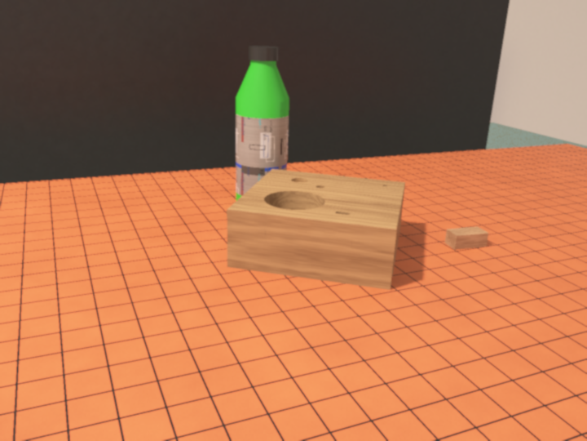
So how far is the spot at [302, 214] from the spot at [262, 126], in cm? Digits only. 15.8
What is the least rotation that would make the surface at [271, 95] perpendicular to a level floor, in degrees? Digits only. 24
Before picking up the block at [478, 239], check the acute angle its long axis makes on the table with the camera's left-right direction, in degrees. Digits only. 17
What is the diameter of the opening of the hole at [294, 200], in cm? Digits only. 5.2
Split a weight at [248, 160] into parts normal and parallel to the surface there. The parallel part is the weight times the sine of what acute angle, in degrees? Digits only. 90
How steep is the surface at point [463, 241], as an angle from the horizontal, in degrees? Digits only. 90
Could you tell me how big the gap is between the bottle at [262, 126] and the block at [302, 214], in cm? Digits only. 1.3
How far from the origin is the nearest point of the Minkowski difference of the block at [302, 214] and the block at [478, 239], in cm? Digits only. 4.3
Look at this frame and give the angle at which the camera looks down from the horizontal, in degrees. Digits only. 20
